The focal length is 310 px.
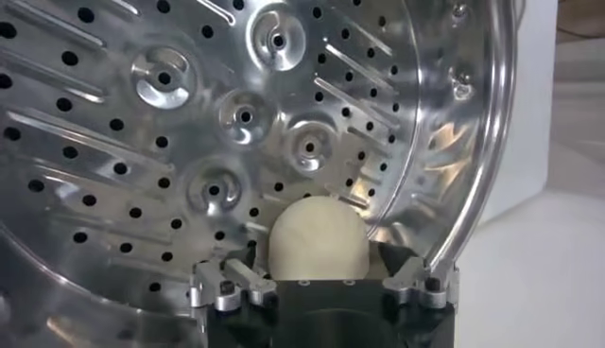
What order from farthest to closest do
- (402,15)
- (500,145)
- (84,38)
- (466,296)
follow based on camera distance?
(466,296) > (402,15) > (500,145) > (84,38)

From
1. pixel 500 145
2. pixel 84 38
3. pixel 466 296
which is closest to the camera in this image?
pixel 84 38

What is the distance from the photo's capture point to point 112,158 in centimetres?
17.3

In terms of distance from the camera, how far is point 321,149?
0.226 metres

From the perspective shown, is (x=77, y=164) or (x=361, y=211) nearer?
(x=77, y=164)

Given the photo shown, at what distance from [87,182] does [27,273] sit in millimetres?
56

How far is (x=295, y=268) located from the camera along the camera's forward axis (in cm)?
22.2

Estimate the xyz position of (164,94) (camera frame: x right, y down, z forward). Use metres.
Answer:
(-0.079, -0.048, 0.175)

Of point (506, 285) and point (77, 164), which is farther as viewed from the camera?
point (506, 285)

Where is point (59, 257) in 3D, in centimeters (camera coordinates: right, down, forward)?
(-14.0, 4.4, 17.5)

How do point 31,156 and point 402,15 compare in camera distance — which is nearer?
point 31,156

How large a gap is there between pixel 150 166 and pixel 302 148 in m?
0.098

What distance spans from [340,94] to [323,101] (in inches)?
0.57

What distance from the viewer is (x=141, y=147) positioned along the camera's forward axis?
0.178 meters

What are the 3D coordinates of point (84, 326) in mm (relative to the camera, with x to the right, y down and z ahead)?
(-123, 82, 173)

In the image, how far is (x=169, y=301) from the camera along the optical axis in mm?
211

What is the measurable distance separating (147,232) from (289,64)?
0.138m

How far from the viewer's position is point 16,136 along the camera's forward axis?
0.154 metres

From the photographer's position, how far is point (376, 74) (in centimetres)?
23.0

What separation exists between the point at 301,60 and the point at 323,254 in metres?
0.133

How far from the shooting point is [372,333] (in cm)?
12.9

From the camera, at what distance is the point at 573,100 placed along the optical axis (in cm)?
99.6

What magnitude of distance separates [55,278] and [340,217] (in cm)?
17.9
